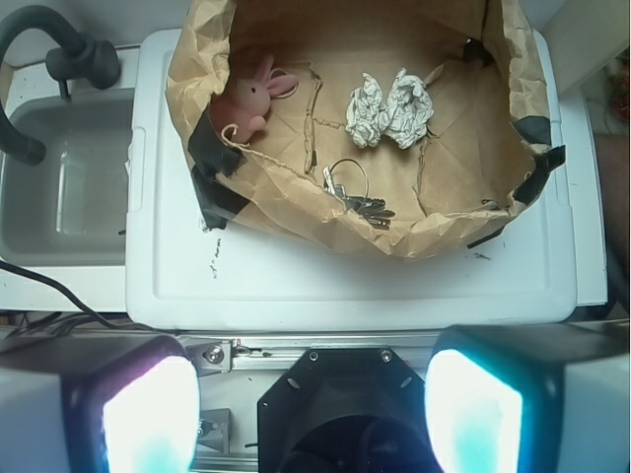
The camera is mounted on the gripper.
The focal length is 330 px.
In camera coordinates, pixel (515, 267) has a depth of 283 mm.
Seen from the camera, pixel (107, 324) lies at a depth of 314 mm.
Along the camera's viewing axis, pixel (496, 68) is 265 mm out.
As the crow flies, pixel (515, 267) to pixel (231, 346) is 262 mm.
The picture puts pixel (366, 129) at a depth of 271 mm.
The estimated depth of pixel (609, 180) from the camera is 289 mm.
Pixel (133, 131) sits 305 mm from the camera.
